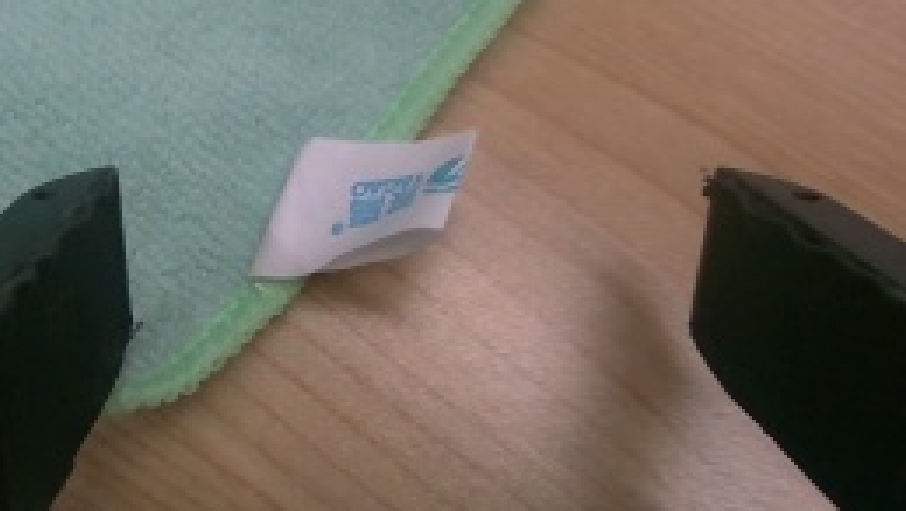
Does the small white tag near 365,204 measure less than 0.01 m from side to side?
no
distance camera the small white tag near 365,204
0.115 m.
